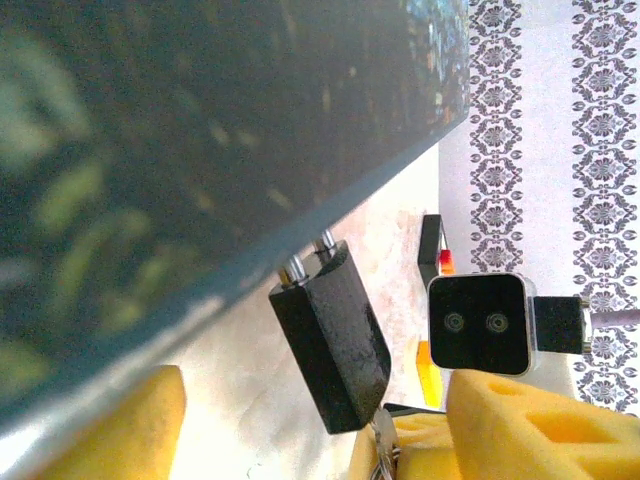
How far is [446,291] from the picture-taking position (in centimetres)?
17.9

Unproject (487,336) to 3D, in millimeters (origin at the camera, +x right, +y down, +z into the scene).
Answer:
(74, 40, 166)

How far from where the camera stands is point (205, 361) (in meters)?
0.126

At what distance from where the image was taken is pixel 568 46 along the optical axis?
54.3cm

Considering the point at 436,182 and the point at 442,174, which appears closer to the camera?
the point at 436,182

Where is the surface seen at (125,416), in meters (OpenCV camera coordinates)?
(-0.033, 0.030, 0.068)

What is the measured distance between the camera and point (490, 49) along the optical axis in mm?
587

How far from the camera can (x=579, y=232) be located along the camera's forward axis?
0.535 metres

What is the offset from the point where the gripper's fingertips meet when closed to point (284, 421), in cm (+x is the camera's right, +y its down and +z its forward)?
(-1.3, 4.3, 7.7)

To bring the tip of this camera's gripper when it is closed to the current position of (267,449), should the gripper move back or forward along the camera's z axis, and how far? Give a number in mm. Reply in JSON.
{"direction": "forward", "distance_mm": 64}

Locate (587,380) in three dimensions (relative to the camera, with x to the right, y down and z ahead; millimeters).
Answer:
(372, 186, 527)

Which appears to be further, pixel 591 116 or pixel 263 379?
pixel 591 116

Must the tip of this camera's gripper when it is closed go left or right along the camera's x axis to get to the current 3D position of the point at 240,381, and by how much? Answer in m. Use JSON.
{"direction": "left", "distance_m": 0.027}

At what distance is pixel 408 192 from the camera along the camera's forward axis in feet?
1.245

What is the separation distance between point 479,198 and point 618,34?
0.271 m

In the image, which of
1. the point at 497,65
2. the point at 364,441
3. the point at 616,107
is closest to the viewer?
the point at 364,441

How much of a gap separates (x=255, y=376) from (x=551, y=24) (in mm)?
649

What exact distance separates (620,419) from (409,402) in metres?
0.338

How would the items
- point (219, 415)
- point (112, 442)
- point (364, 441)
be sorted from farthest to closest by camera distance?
point (219, 415) → point (364, 441) → point (112, 442)

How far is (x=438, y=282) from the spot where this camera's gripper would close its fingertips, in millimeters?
106

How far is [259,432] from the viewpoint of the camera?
0.504 feet

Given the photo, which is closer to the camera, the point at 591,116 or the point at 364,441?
the point at 364,441

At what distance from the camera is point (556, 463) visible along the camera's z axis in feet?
0.183

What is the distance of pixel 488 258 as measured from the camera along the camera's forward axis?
58.4 cm

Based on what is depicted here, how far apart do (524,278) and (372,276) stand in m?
0.126

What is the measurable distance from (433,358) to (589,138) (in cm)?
51.7

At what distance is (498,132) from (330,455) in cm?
53.3
